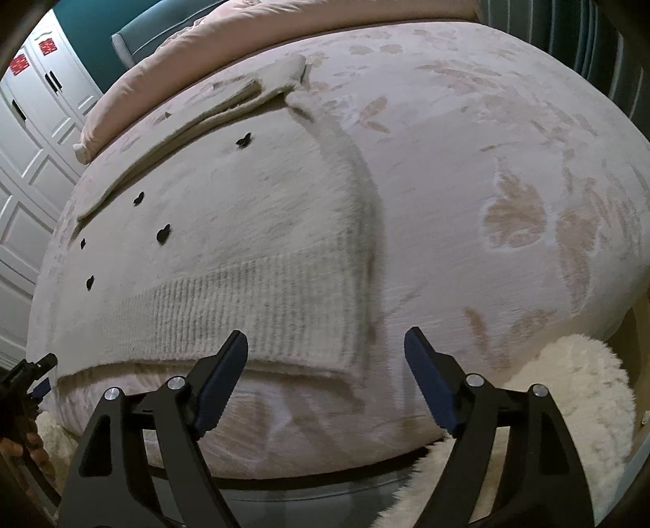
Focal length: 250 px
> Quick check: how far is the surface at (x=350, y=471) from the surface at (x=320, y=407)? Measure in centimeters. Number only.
4.7
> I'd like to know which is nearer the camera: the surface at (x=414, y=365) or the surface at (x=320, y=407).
surface at (x=414, y=365)
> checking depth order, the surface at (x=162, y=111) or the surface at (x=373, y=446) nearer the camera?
surface at (x=373, y=446)
